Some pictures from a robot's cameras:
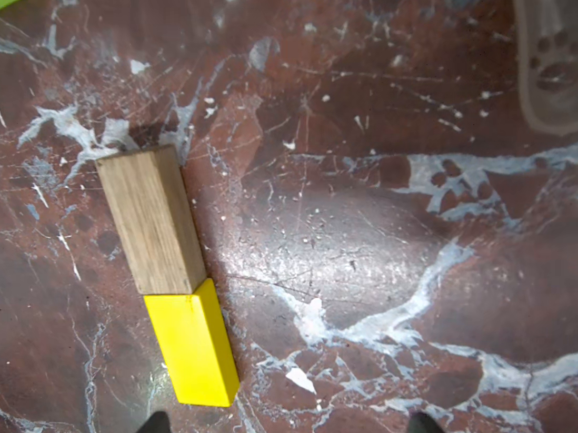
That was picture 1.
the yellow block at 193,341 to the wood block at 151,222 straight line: 56 mm.
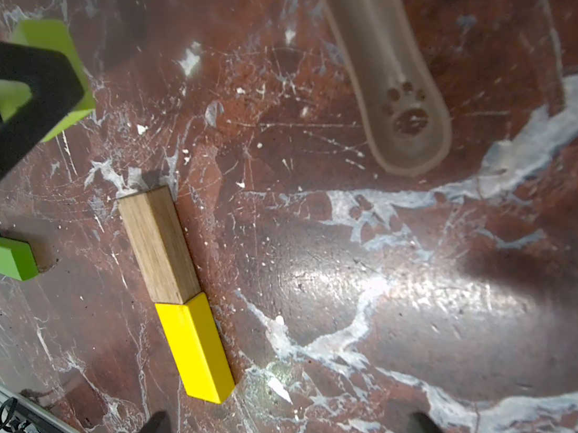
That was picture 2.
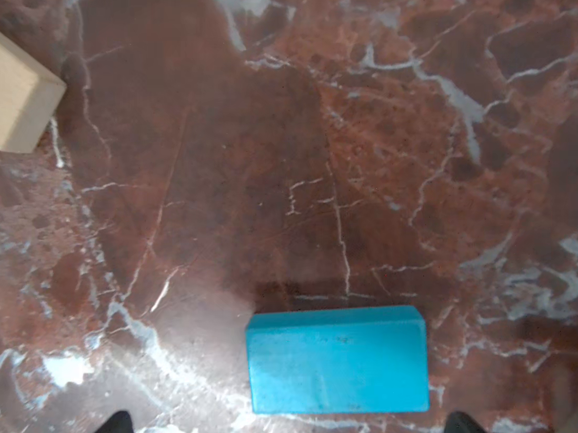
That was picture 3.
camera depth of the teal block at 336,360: 121 mm.
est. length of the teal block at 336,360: 61 mm.
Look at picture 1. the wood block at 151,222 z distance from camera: 148 mm.
